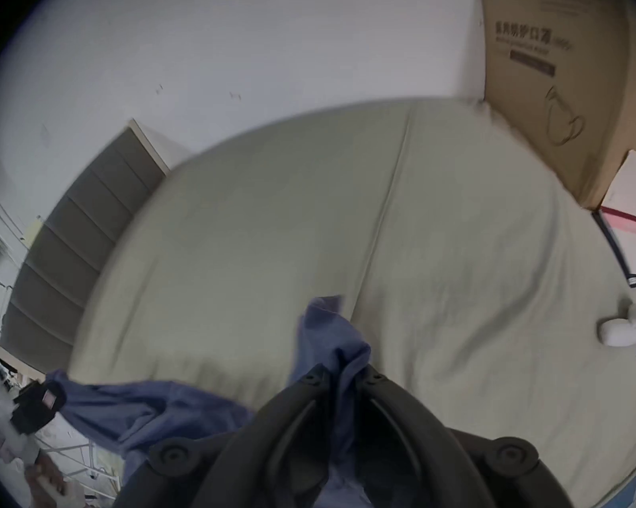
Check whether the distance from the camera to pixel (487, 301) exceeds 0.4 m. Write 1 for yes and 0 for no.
0
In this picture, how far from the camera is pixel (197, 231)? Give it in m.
0.470 m
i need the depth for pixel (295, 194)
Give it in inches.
16.5 in
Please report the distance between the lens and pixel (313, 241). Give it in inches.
13.0 in
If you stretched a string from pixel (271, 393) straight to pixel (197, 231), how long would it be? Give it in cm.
39.4 cm
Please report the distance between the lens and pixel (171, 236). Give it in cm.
51.2 cm
